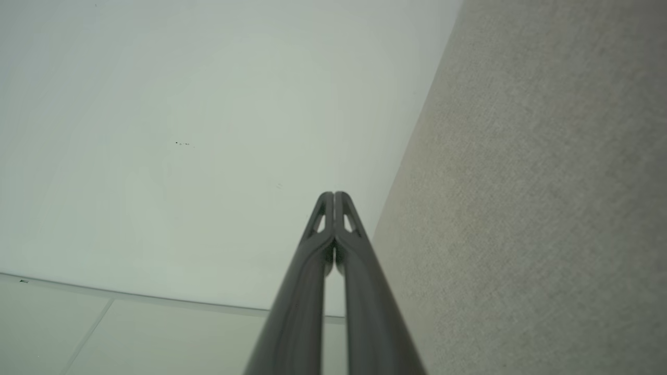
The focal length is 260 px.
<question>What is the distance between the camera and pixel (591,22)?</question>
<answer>13.8 cm</answer>
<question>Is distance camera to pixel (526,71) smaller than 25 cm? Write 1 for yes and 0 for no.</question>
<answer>1</answer>
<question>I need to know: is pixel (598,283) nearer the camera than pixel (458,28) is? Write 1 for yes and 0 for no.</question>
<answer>1</answer>
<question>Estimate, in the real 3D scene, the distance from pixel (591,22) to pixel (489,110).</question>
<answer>8.7 cm</answer>
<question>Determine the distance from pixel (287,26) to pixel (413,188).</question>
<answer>39.6 cm</answer>
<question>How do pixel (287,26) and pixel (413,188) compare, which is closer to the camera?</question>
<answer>pixel (413,188)</answer>
